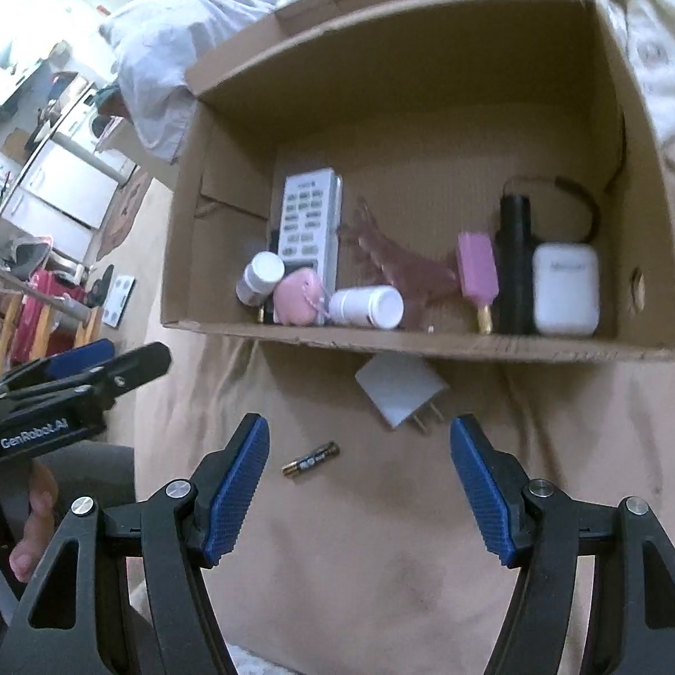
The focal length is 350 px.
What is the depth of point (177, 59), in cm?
35.2
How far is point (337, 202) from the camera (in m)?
0.255
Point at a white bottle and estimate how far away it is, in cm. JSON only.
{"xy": [266, 270], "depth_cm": 23.7}
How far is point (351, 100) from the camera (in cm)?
22.4
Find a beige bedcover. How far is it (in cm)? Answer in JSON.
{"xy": [360, 566], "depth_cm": 18.8}
